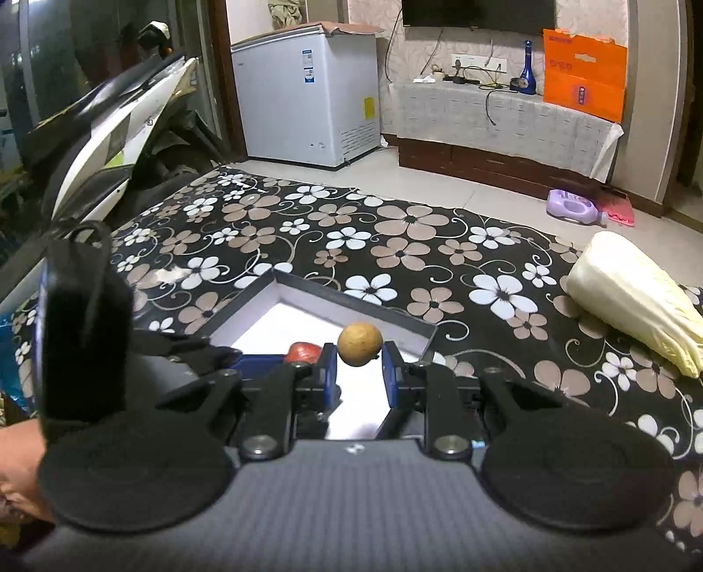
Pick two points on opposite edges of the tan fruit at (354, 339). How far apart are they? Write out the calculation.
Actual span ~ 1.8 cm
Opposite edges: (344, 329), (373, 358)
Span in pixels = sqrt((373 - 344)**2 + (358 - 329)**2) = 41 px
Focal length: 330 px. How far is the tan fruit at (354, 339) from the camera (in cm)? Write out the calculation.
Distance from the camera = focal length * actual span / span in pixels = 330 * 1.8 / 41 = 14.5 cm
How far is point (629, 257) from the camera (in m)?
0.231
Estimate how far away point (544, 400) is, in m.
0.069
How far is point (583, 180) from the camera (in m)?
1.255
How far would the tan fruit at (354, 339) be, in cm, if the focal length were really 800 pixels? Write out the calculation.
Distance from the camera = focal length * actual span / span in pixels = 800 * 1.8 / 41 = 35.1 cm
